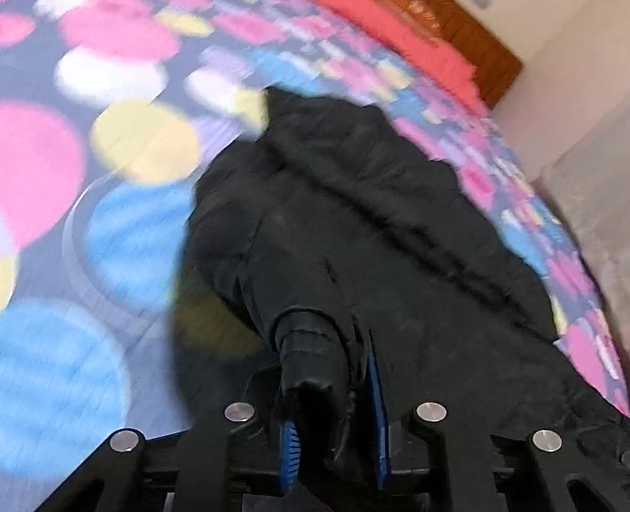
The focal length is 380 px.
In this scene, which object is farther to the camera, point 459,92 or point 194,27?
point 459,92

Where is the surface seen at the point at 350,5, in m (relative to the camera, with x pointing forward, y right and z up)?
(1.253, 0.129, 1.004)

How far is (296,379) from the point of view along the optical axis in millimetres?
86

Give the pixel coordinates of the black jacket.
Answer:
[398, 244]

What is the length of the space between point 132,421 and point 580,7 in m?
2.464

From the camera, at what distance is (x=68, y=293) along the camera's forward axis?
0.623 feet

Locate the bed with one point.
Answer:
(2, 232)

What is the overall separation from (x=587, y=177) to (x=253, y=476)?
1.356 meters

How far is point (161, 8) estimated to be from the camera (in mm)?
465

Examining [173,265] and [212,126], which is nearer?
[173,265]

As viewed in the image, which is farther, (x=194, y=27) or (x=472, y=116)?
(x=472, y=116)

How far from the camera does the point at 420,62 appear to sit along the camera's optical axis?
4.392 ft

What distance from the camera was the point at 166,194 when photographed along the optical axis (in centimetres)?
27.6

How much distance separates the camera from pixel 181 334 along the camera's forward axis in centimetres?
22.4

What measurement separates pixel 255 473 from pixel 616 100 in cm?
159.5

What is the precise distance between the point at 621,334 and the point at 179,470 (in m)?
1.047

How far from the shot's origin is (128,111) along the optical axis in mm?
296

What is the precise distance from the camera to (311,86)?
57.7 centimetres

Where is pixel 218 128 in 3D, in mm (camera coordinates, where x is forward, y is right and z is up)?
(355, -99, 128)
